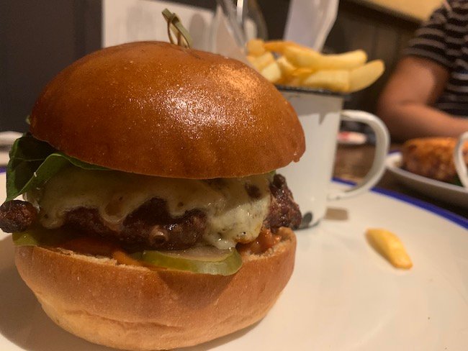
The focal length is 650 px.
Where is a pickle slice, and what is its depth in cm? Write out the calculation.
Position in the image: (194, 260)
Endpoints: (131, 254), (240, 262)
Size in pixels = √((240 − 131)² + (262 − 254)²) = 109 px
True size ≈ 4.4 cm
Depth = focal length × true size ÷ size in pixels = 650 × 4.4 ÷ 109 = 26.2 cm
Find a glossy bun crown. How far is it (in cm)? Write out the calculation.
Position in the image: (168, 113)
Endpoints: (39, 100), (300, 128)
Size in pixels = √((300 − 39)² + (128 − 100)²) = 262 px
True size ≈ 10.3 cm
Depth = focal length × true size ÷ size in pixels = 650 × 10.3 ÷ 262 = 25.6 cm
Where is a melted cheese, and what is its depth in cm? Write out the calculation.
Position in the image: (143, 188)
Endpoints: (27, 194), (266, 209)
Size in pixels = √((266 − 27)² + (209 − 194)²) = 239 px
True size ≈ 9.8 cm
Depth = focal length × true size ÷ size in pixels = 650 × 9.8 ÷ 239 = 26.7 cm
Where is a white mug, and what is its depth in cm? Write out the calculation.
Position in the image: (325, 149)
Endpoints: (315, 224), (330, 93)
Size in pixels = √((330 − 315)² + (224 − 93)²) = 132 px
True size ≈ 7.8 cm
Depth = focal length × true size ÷ size in pixels = 650 × 7.8 ÷ 132 = 38.4 cm
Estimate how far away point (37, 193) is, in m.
0.272
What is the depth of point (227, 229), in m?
0.267
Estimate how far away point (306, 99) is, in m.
0.365
